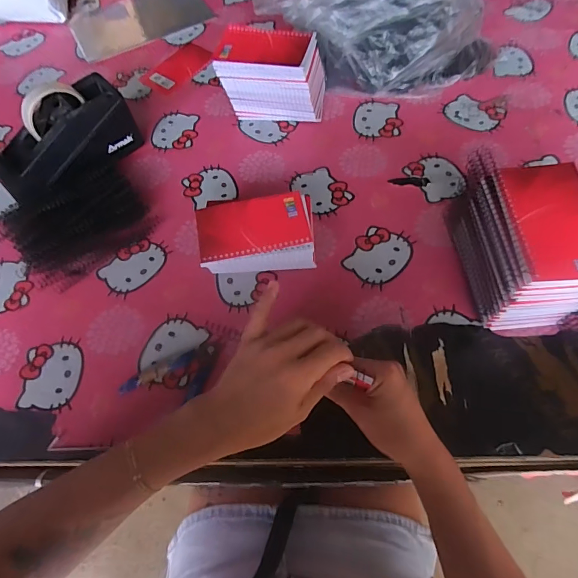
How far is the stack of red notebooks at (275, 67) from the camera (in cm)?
61.6
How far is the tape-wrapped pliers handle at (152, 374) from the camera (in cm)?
45.5
